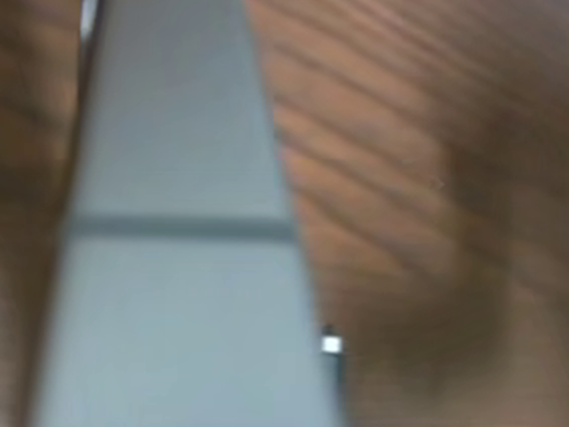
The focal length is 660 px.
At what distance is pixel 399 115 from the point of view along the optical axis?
261 millimetres

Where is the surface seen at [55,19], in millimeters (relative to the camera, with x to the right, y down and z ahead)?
(-60, -51, 166)

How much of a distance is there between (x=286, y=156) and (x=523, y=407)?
207 millimetres

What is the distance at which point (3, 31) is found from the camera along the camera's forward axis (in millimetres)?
157

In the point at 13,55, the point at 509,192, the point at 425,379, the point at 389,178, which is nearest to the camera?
the point at 13,55

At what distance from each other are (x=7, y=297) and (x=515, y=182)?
236 mm

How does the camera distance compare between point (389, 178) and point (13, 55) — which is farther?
point (389, 178)

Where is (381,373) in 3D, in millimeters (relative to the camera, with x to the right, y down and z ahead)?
(38, 65, 274)

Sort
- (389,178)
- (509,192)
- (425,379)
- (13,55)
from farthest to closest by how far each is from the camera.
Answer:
(509,192) → (425,379) → (389,178) → (13,55)

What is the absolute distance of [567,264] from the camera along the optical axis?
0.361 metres

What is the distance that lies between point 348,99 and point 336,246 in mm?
52

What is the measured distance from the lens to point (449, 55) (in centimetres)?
27.6

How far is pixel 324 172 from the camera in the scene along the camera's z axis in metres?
0.238

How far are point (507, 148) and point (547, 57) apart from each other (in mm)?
46

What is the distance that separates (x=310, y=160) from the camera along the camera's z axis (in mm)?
233

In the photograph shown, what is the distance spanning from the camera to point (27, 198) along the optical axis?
0.166 m

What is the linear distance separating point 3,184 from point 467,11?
19.8 centimetres

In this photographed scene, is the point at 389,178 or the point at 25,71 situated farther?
the point at 389,178

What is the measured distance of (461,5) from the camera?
0.277m

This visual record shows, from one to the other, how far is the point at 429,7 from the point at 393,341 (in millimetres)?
129

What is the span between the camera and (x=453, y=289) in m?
0.298

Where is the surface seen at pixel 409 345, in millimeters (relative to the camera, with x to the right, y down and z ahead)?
(50, 55, 284)
